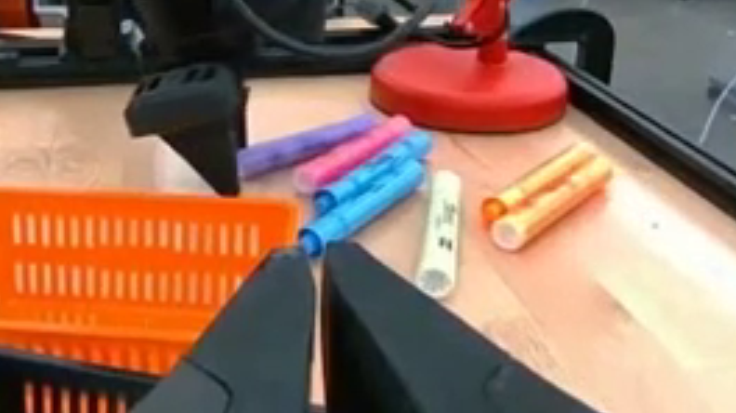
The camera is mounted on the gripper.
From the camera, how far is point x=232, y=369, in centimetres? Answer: 7.3 cm
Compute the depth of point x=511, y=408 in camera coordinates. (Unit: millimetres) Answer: 70 mm
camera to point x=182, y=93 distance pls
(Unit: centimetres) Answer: 46.1 cm
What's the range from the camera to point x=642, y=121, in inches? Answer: 25.6 in
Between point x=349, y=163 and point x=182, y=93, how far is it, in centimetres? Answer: 15.2 cm
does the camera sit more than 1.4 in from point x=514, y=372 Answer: Yes
